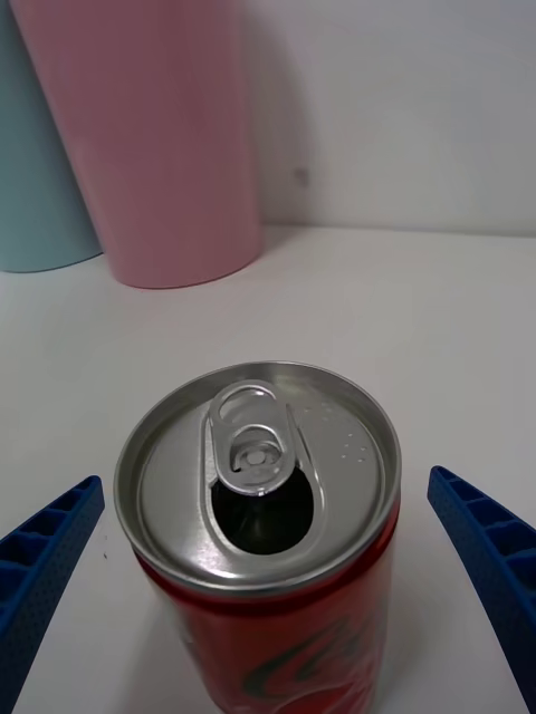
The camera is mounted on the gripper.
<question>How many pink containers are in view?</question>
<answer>Just one.</answer>
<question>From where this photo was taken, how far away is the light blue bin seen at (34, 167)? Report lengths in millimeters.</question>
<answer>380 mm, roughly.</answer>
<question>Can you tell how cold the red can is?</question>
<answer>No, I can't tell its temperature from what I see.</answer>
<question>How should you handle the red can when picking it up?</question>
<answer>I should grip its sides gently and keep it upright, since thin metal dents easily and any liquid inside could spill.</answer>
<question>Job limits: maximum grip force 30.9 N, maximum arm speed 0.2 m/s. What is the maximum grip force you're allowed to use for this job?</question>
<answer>The maximum grip force for this job is 30.9 N.</answer>
